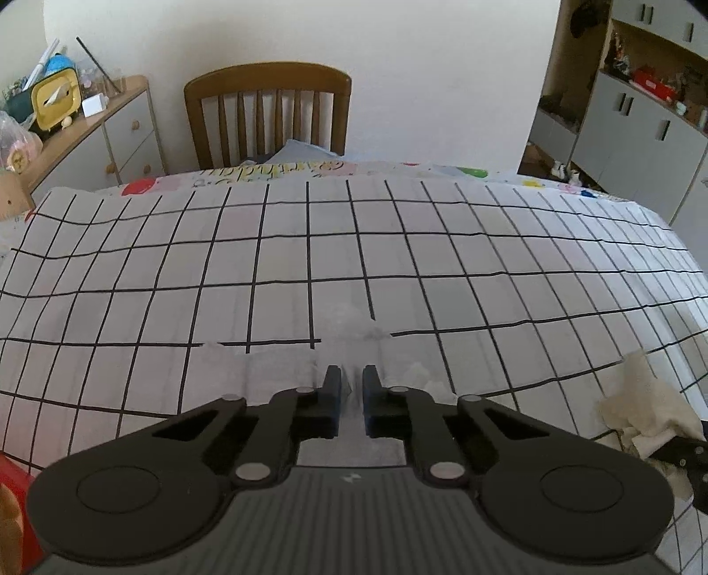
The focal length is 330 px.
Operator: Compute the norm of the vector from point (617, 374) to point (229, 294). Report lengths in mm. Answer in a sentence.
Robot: Between point (617, 374) and point (229, 294), the distance is 284 millimetres.
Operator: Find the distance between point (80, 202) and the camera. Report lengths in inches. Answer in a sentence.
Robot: The camera is separated from point (80, 202) by 10.2 inches.
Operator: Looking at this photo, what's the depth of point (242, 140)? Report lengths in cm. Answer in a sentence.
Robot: Measured from the camera, point (242, 140) is 82.9 centimetres away.
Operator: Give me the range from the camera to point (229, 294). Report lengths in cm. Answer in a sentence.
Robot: Point (229, 294) sits 21.0 centimetres from the camera.
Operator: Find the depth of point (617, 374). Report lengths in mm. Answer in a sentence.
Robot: The camera is separated from point (617, 374) by 180 millimetres.
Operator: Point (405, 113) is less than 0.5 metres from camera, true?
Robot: no
